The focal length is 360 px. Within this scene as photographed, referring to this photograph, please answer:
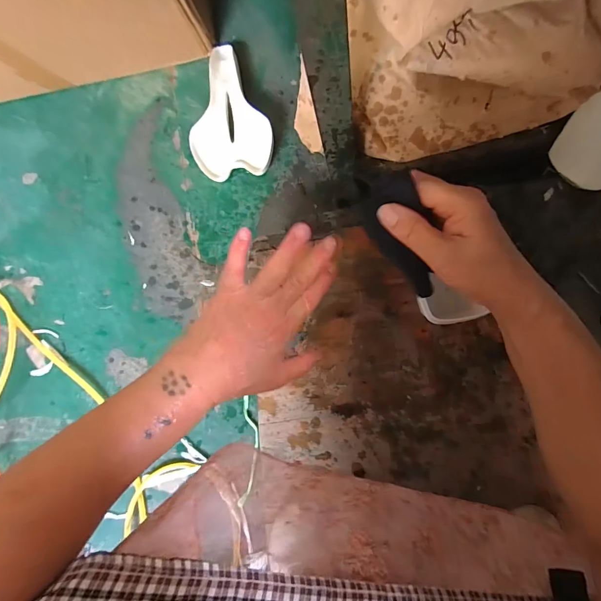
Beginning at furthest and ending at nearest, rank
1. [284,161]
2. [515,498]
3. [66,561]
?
1. [284,161]
2. [515,498]
3. [66,561]

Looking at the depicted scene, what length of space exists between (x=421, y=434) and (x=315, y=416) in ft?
0.538

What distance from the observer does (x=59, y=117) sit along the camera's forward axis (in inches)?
32.00

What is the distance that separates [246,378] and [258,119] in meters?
0.566

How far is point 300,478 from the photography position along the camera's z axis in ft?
1.258

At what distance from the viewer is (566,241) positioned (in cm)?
52.0

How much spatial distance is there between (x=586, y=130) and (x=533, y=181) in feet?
0.287

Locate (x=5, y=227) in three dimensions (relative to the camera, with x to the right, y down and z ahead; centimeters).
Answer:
(-59.3, -14.8, 81.1)

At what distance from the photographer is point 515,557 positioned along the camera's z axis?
293 millimetres

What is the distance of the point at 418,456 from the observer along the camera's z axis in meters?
0.517

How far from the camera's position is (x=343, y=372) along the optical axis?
55.5 cm

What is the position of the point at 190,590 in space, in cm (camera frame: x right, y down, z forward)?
(-6.6, 18.1, 22.9)

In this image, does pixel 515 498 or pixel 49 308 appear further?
pixel 49 308

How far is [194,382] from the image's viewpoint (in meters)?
0.290

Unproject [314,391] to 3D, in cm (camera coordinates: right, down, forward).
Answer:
(2.7, 14.4, 56.0)

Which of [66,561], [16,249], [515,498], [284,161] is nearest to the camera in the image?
[66,561]

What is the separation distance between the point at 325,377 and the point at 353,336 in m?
0.079

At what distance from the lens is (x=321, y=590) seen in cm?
23.6

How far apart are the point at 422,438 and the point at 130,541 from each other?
1.290ft

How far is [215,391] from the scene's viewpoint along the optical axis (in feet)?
0.981

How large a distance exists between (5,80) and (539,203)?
990 mm

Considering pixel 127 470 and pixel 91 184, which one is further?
pixel 91 184
